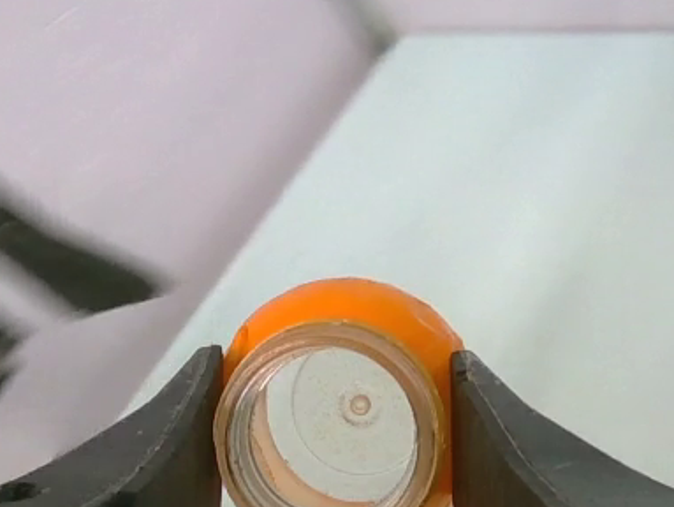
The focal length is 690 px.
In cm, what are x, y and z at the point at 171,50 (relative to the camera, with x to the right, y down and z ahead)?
(-20.0, -24.5, 84.8)

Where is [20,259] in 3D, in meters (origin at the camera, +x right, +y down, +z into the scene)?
(-0.122, 0.003, 0.266)

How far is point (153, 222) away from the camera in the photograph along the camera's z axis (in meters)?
0.882

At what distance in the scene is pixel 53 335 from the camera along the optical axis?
2.705ft

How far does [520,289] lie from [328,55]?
1.710ft

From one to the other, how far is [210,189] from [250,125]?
0.104 metres

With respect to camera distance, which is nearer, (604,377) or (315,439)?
(315,439)

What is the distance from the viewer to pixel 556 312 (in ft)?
1.969

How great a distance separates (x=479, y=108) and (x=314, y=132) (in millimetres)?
282

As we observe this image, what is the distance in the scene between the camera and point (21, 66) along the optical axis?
2.426 feet

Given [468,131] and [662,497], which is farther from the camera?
[468,131]

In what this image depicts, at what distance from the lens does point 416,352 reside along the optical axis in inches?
5.49

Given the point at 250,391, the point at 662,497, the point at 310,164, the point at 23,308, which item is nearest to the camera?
the point at 662,497

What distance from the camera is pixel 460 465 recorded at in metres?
0.121

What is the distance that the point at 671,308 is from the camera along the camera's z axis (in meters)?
0.545

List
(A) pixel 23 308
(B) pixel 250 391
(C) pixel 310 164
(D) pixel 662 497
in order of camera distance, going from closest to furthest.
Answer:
(D) pixel 662 497, (B) pixel 250 391, (A) pixel 23 308, (C) pixel 310 164

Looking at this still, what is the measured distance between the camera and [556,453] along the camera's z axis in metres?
0.088

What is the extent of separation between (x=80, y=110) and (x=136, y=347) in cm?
30.7

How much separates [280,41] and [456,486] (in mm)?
892

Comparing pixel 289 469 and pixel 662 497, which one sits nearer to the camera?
pixel 662 497

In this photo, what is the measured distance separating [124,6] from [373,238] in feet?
1.274

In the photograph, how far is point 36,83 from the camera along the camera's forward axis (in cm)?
75.2

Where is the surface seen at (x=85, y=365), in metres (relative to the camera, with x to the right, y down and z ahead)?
(-0.315, 0.141, 0.860)
